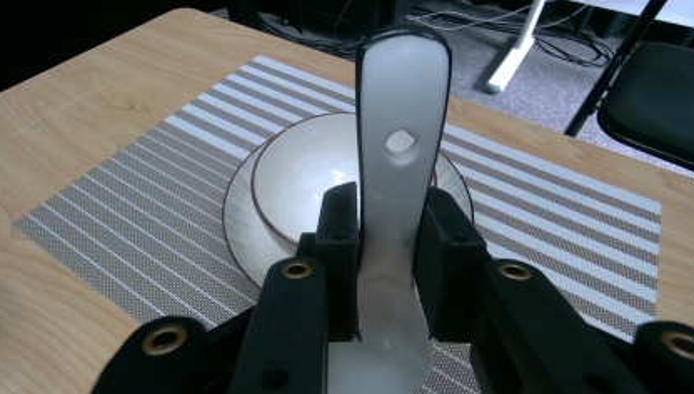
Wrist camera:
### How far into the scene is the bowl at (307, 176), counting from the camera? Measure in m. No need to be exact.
0.27 m

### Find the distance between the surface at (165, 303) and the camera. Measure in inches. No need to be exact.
10 in

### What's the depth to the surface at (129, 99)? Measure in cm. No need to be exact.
39 cm

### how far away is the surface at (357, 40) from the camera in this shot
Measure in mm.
1558 mm

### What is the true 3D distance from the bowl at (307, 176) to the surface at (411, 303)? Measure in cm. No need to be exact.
18 cm

